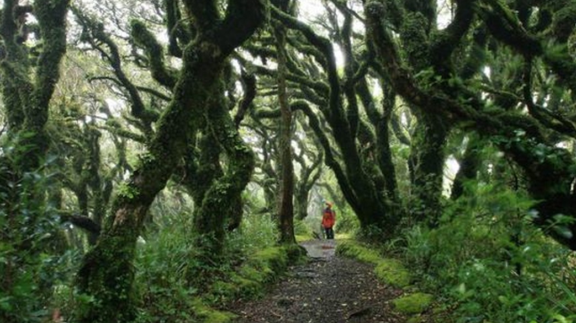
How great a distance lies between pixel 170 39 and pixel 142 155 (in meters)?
4.93

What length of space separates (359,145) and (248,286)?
23.5 ft

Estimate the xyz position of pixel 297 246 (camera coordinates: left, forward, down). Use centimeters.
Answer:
(-22, 1030, 197)

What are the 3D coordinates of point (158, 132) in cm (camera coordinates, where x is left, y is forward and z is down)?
(157, 547, -35)

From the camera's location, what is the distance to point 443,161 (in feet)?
29.0

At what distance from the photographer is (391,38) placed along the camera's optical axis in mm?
5293

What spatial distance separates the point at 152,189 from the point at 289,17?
20.0 feet

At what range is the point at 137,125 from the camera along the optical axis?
51.0ft

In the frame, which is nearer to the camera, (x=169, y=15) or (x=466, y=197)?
(x=466, y=197)

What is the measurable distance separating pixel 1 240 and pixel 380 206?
948 centimetres

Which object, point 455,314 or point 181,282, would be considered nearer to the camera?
point 455,314

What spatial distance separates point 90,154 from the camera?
17.3m

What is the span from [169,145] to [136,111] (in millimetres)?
7617

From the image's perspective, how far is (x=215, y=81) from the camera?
5862 mm

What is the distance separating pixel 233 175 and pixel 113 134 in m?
12.3

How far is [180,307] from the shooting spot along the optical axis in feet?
17.7

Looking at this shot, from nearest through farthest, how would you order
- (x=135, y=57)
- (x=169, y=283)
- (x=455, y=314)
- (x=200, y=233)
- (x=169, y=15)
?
(x=455, y=314) < (x=169, y=283) < (x=200, y=233) < (x=169, y=15) < (x=135, y=57)

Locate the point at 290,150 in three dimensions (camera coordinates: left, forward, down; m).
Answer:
(-0.05, 9.76, -0.24)

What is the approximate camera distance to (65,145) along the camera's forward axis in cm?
1734

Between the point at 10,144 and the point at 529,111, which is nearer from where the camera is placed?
the point at 10,144

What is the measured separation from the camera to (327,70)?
36.4 feet

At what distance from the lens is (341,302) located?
6552 mm

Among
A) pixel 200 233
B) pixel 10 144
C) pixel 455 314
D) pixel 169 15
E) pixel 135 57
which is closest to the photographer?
pixel 10 144
